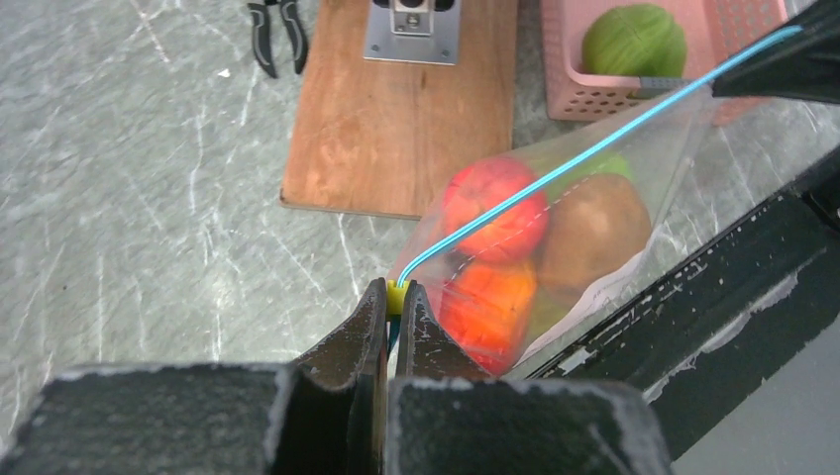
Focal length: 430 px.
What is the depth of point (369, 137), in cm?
42.8
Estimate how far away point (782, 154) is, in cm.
44.3
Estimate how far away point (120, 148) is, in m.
0.435
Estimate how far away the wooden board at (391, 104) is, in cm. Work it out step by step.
True span ~ 21.9 cm
Edge pixels: (300, 98), (512, 112)
Span in the image = sqrt((512 - 300)**2 + (112 - 98)**2) = 212 px
Distance from the camera = focal length * true span / span in the image = 430 * 21.9 / 212 = 44.4 cm
